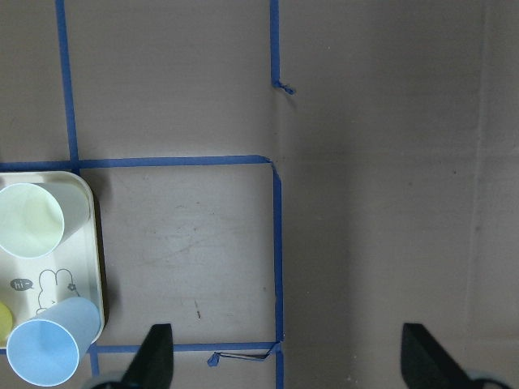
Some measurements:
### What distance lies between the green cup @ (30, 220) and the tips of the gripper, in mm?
409 mm

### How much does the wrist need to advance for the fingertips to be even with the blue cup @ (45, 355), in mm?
254 mm

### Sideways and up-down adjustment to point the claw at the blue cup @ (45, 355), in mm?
263 mm left; 157 mm down

